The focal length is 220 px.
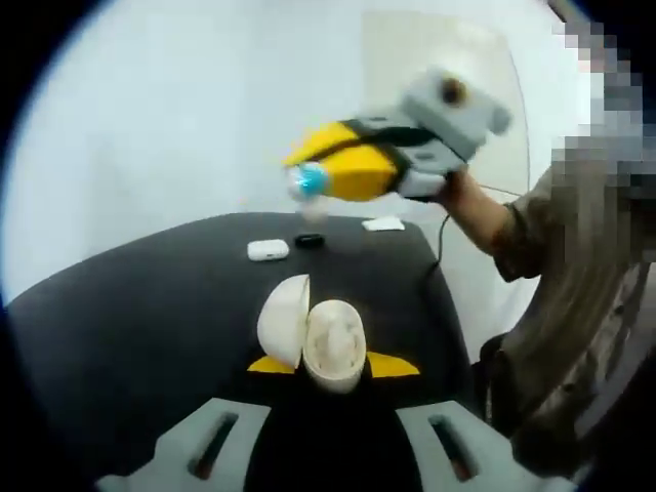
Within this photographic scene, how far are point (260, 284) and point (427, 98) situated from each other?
0.232 metres

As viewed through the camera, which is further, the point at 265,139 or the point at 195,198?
the point at 265,139

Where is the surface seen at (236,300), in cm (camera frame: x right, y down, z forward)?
(-9.2, 4.5, 18.5)

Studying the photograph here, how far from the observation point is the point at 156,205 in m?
0.463

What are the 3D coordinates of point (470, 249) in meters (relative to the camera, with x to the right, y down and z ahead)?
(0.445, -0.010, 0.610)

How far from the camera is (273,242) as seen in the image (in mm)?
309

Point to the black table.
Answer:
(133, 318)

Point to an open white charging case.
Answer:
(333,349)

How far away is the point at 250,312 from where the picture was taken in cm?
17.0

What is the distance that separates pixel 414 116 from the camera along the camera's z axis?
142mm

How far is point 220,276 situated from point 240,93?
83.5 centimetres

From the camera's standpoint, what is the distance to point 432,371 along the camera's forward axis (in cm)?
11.0

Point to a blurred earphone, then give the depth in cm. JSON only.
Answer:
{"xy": [306, 185], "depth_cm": 9.0}

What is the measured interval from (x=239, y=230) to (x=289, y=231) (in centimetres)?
13.0

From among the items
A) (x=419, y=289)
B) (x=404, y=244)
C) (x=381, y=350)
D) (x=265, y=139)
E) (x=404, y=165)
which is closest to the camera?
(x=404, y=165)

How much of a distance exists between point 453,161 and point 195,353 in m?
0.226

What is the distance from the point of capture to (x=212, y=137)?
0.609m

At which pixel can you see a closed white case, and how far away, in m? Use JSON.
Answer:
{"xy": [268, 249], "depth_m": 0.291}

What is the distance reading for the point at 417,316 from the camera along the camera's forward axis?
6.66 inches

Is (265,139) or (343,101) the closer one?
(343,101)

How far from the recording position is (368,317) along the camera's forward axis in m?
0.170
